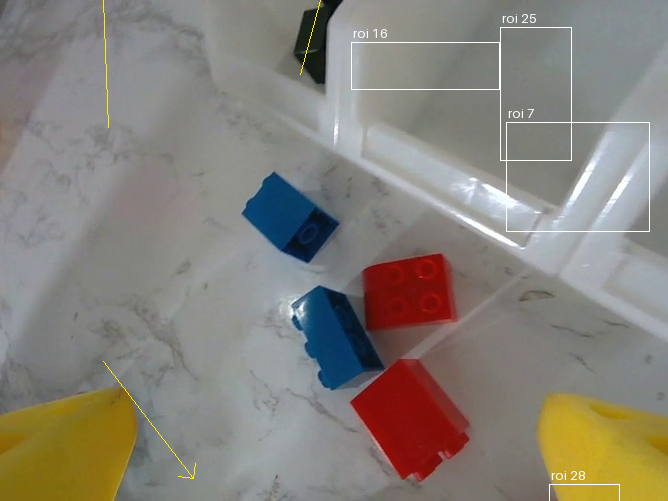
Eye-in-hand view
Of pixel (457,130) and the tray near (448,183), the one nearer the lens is the tray near (448,183).
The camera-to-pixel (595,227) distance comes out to 5 inches.
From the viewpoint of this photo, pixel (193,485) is 10 inches away.
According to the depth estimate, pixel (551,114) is 8 inches from the camera.
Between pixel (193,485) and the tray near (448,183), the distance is 9 inches.
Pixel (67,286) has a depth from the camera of 14 inches.
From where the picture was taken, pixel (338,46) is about 7 inches away.
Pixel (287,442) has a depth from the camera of 9 inches.
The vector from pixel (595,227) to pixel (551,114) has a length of 4 inches.
